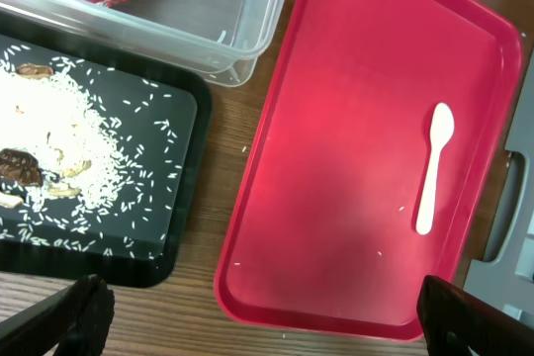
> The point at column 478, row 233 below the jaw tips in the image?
no
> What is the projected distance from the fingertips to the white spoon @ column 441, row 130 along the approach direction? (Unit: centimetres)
29.3
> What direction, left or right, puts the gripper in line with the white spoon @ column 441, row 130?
right
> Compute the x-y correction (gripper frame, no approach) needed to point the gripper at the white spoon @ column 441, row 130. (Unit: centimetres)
right by 20.7 and down by 4.2
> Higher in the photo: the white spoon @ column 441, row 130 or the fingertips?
the white spoon @ column 441, row 130
